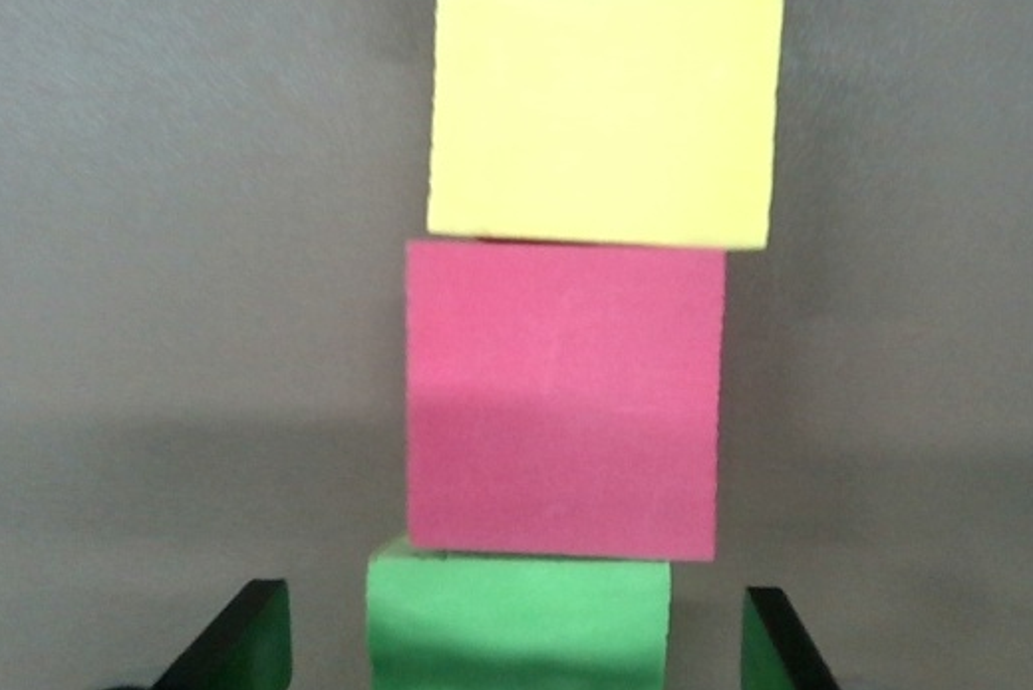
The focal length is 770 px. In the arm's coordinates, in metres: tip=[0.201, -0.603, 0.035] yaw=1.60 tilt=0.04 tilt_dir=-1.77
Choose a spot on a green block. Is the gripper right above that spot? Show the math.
Green block: at (517, 667)
Going straight down, the gripper lands at: (518, 624)
Gap right in the picture: about 0.002 m
Gap up in the picture: about 0.002 m
Picture right, in the arm's axes = (cos(yaw), sin(yaw)) = (cos(1.60), sin(1.60)) = (-0.029, 1.000)
Picture up, in the arm's axes = (-sin(yaw), cos(yaw)) = (-1.000, -0.029)
Move = gap right * picture right + gap up * picture up = 0.002 * (-0.029, 1.000) + 0.002 * (-1.000, -0.029) = (-0.002, 0.002) m
Target = tip + move = (0.201, -0.603) + (-0.002, 0.002) = (0.199, -0.601) m
Length of the move = sqrt((-0.002)^2 + 0.002^2) = 0.003 m
Lined up (within 0.02 m)? 0.003 < 0.02, so yes
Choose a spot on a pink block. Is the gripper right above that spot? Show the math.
Pink block: at (563, 364)
Going straight down, the gripper lands at: (518, 624)
Gap right in the picture: about 0.012 m
Gap up in the picture: about 0.059 m
Picture right, in the arm's axes = (cos(yaw), sin(yaw)) = (cos(1.60), sin(1.60)) = (-0.029, 1.000)
Picture up, in the arm's axes = (-sin(yaw), cos(yaw)) = (-1.000, -0.029)
Move = gap right * picture right + gap up * picture up = 0.012 * (-0.029, 1.000) + 0.059 * (-1.000, -0.029) = (-0.059, 0.010) m
Target = tip + move = (0.201, -0.603) + (-0.059, 0.010) = (0.142, -0.593) m
Length of the move = sqrt((-0.059)^2 + 0.010^2) = 0.060 m
Lined up (within 0.02 m)? 0.060 >= 0.02, so no
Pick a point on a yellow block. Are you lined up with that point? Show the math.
Yellow block: at (610, 34)
Going straight down, the gripper lands at: (518, 624)
Gap right in the picture: about 0.021 m
Gap up in the picture: about 0.113 m
Picture right, in the arm's axes = (cos(yaw), sin(yaw)) = (cos(1.60), sin(1.60)) = (-0.029, 1.000)
Picture up, in the arm's axes = (-sin(yaw), cos(yaw)) = (-1.000, -0.029)
Move = gap right * picture right + gap up * picture up = 0.021 * (-0.029, 1.000) + 0.113 * (-1.000, -0.029) = (-0.114, 0.018) m
Target = tip + move = (0.201, -0.603) + (-0.114, 0.018) = (0.087, -0.585) m
Length of the move = sqrt((-0.114)^2 + 0.018^2) = 0.115 m
Lined up (within 0.02 m)? 0.115 >= 0.02, so no
